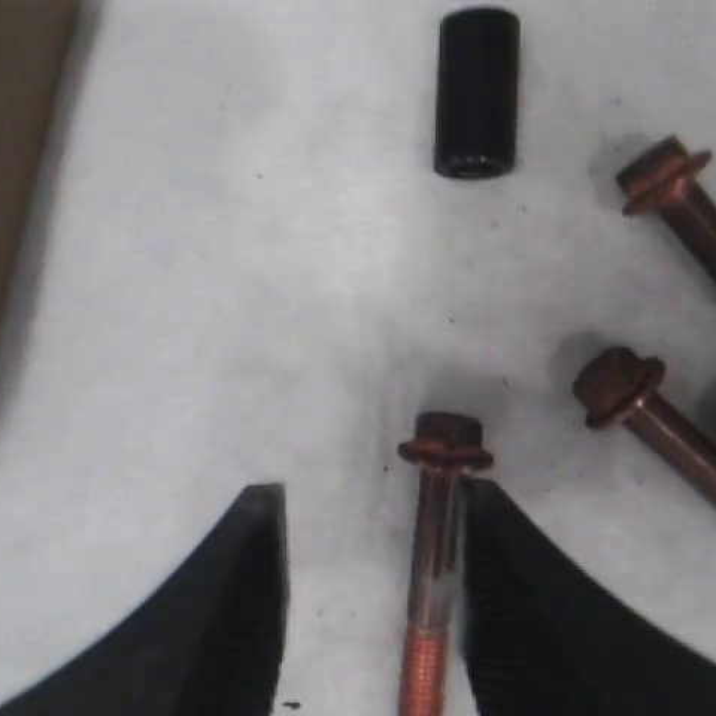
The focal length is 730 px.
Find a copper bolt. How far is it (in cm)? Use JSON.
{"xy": [437, 573], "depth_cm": 16.2}
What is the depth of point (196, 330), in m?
0.18
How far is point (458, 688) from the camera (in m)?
0.17
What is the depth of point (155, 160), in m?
0.18
